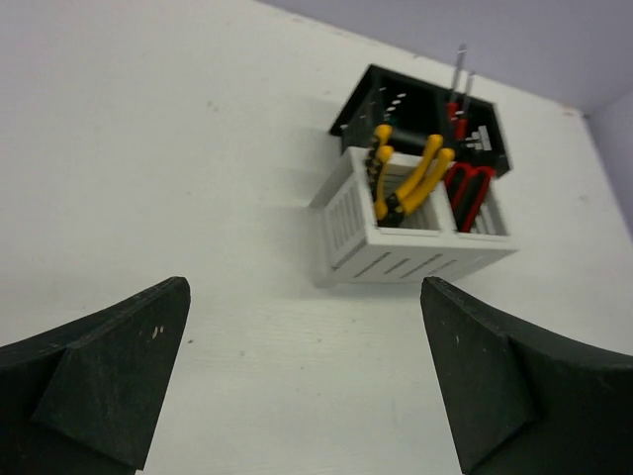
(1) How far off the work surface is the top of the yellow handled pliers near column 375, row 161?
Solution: 16.5cm
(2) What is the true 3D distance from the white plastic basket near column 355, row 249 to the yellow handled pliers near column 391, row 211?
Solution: 6.6cm
